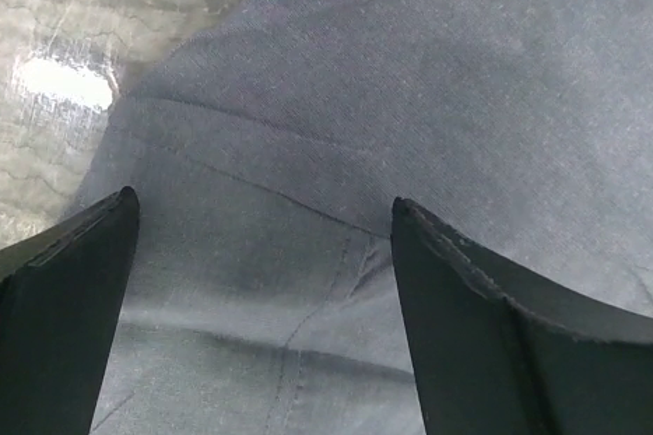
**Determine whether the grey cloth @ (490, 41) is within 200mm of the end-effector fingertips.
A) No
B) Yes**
B

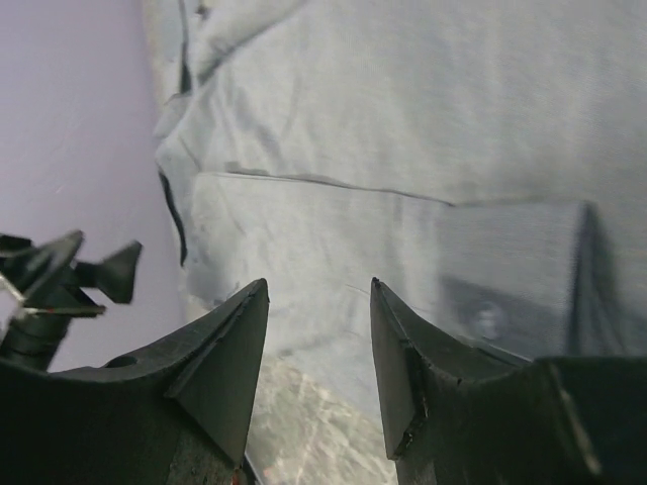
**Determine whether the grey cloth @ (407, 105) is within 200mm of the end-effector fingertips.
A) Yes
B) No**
A

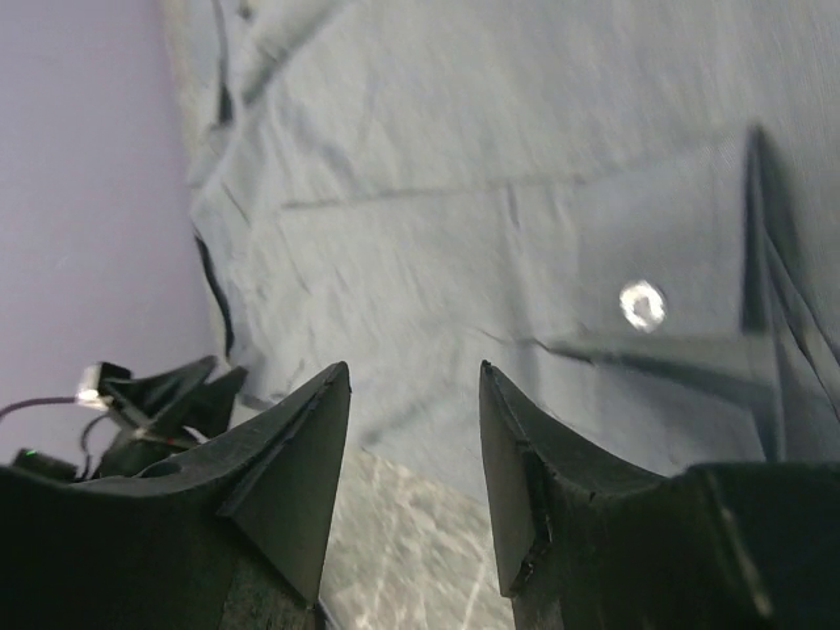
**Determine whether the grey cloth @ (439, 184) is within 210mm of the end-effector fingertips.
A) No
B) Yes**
B

